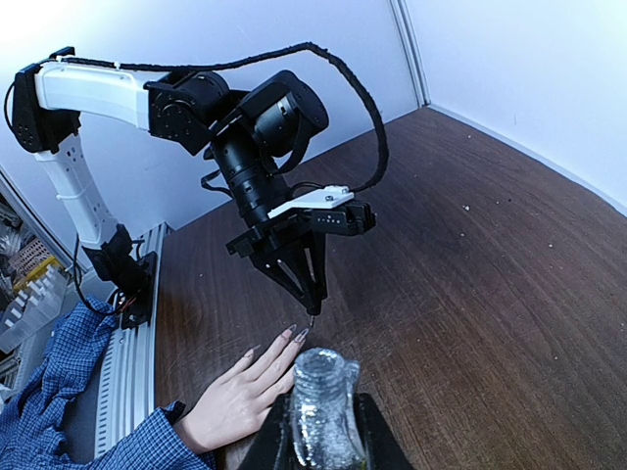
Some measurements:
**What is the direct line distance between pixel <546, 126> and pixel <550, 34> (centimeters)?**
Just about 16.1 cm.

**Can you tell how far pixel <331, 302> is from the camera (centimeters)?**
It's about 42.3 cm away.

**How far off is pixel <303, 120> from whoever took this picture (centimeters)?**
I'd estimate 28.0 cm.

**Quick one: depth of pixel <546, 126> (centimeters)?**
About 45.2 cm.

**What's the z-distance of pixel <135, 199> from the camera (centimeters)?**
Its depth is about 72.2 cm.

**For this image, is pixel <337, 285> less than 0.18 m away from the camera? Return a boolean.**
false

